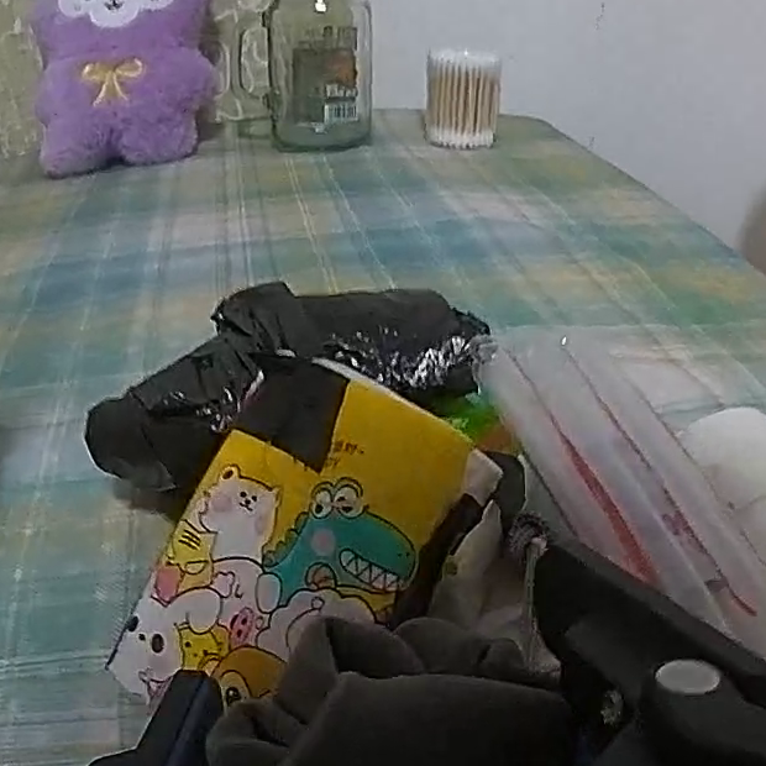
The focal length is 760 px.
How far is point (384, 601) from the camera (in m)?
0.126
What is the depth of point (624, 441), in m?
0.152
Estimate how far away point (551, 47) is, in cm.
58.5
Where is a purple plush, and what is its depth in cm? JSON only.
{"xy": [124, 11], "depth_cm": 43.6}
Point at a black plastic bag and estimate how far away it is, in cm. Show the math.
Position in the image: (413, 340)
Endpoints: (86, 439), (453, 306)
Size in pixels = √((453 - 86)² + (439 - 306)²) = 390 px
True size ≈ 10.2 cm
Distance from the camera = focal length · true size / size in pixels = 760 · 10.2 / 390 = 19.9 cm
